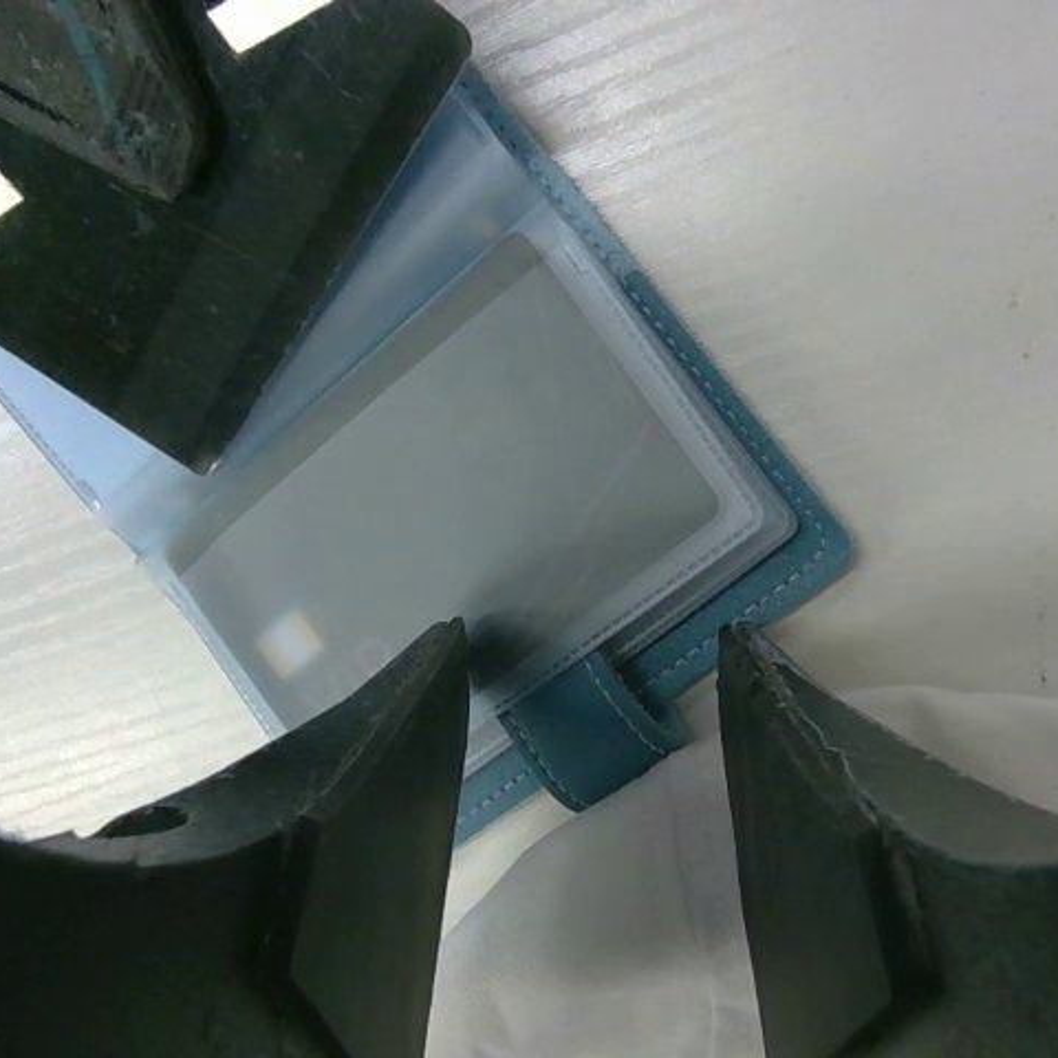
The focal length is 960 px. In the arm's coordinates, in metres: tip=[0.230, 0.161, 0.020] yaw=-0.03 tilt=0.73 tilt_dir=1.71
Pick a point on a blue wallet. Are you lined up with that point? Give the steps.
Blue wallet: at (596, 726)
Spot straight below the gripper: (591, 639)
Error right in the image ≈ 0.000 m
Error up in the image ≈ -0.014 m
Image right, in the arm's axes = (cos(yaw), sin(yaw)) = (cos(-0.03), sin(-0.03)) = (1.000, -0.030)
Image up, in the arm's axes = (-sin(yaw), cos(yaw)) = (0.030, 1.000)
Move = error right × image right + error up × image up = 0.000 × (1.000, -0.030) + (-0.014) × (0.030, 1.000) = (0.000, -0.014) m
New position = tip + move = (0.230, 0.161) + (0.000, -0.014) = (0.230, 0.147) m
Length of the move = √(0.000² + (-0.014)²) = 0.014 m
Lined up (within 0.02 m)? 0.014 < 0.02, so yes
